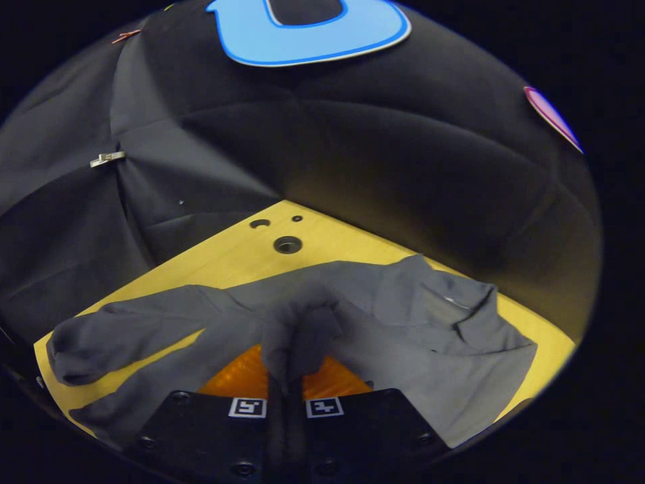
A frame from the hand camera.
Between the spot at (246, 211) and the spot at (379, 302), the one that comes first in depth is the spot at (379, 302).
From the spot at (260, 169) to the spot at (379, 302) it is 40.6 centimetres.
The camera is separated from the spot at (383, 251) by 39.1 centimetres.
The distance between the lens and the spot at (191, 96) is 30.0 centimetres.
The depth of the spot at (260, 169) is 46.4 centimetres.
The spot at (461, 264) lies at roughly 32.1 centimetres from the camera.
The real-world distance between the spot at (349, 161) and the spot at (246, 211) is approximately 37.8 centimetres.
